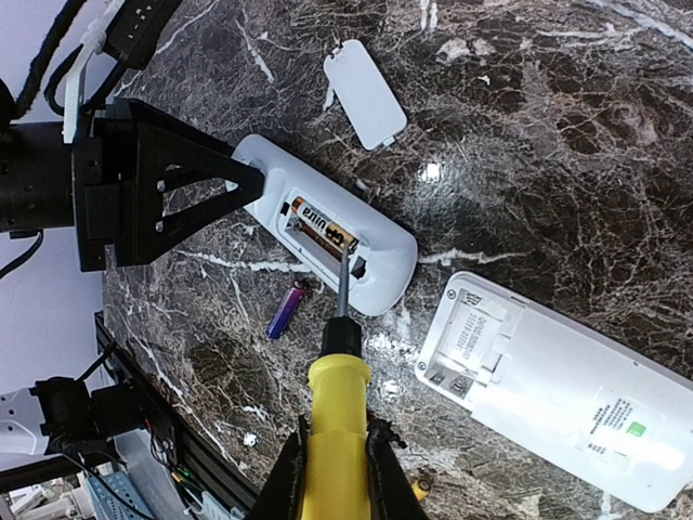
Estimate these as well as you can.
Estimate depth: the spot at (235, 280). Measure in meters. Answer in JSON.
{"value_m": 0.262}
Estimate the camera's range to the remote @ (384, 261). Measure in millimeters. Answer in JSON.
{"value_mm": 163}
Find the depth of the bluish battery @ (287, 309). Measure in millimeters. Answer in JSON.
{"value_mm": 218}
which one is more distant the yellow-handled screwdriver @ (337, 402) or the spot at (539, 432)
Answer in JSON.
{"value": "spot at (539, 432)"}
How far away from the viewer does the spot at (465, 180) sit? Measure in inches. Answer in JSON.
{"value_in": 6.0}
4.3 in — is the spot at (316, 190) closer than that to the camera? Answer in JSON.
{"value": false}
